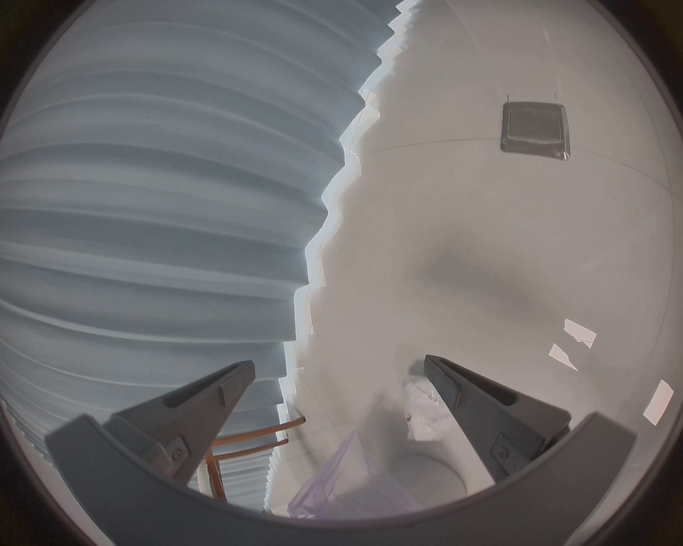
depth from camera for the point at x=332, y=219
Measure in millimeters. That's 583 mm.
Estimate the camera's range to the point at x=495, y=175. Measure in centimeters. Depth: 22.3 cm.
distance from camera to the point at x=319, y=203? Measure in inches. It's 21.3 in away.
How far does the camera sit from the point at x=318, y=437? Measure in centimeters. Looks like 53.2 cm.
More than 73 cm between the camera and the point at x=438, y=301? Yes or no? No.
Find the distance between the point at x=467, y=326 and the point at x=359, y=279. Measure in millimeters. Roughly 268 mm in a straight line.
